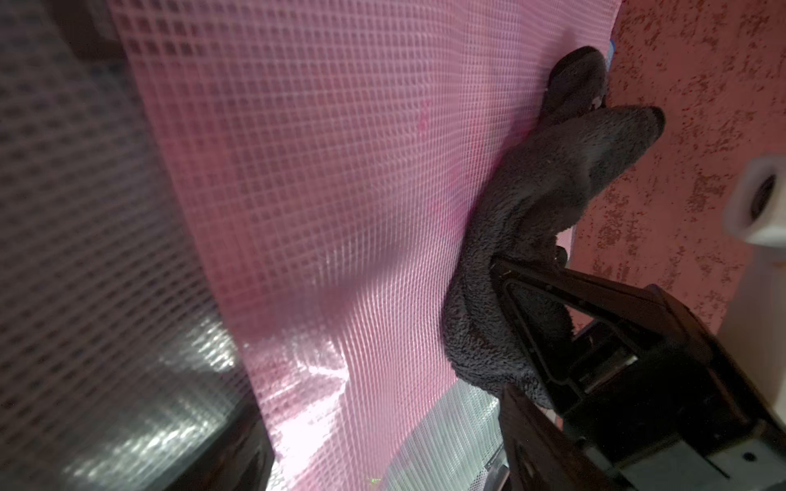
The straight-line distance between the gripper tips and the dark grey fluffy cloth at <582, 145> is 164 millimetres.
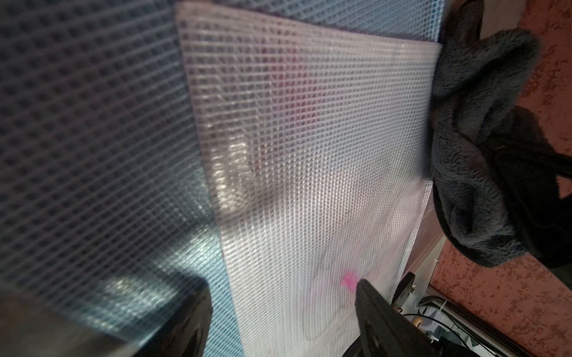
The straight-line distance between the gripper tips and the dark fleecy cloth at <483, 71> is 202 millimetres.
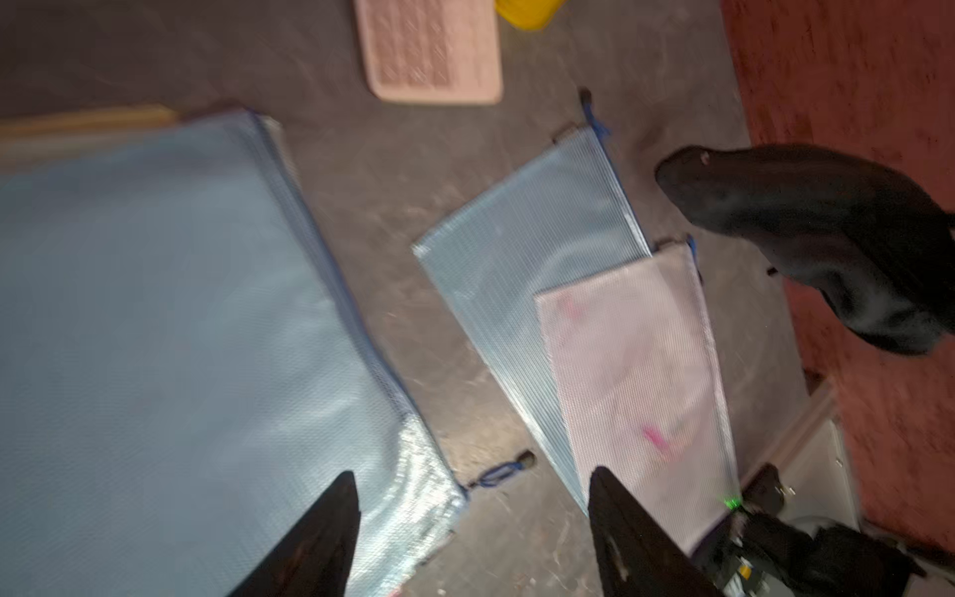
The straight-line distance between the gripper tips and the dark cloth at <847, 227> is 340 millimetres.
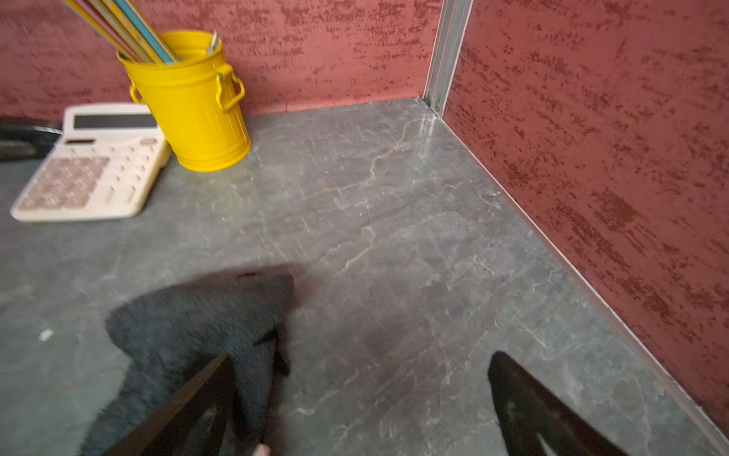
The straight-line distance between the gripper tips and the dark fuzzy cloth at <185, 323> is 114 millimetres.
